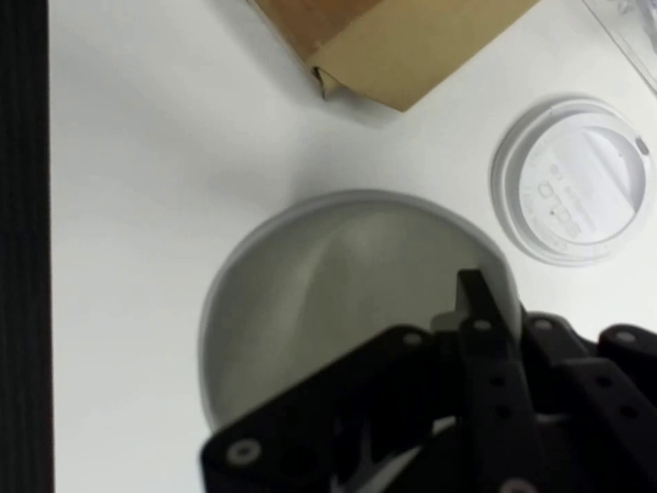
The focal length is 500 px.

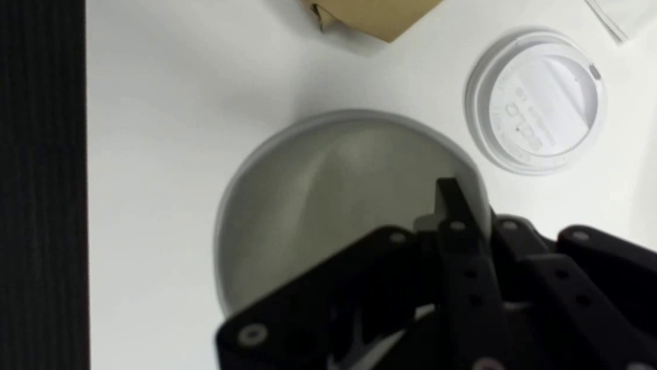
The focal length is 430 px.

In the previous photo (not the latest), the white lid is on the right.
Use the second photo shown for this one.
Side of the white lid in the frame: right.
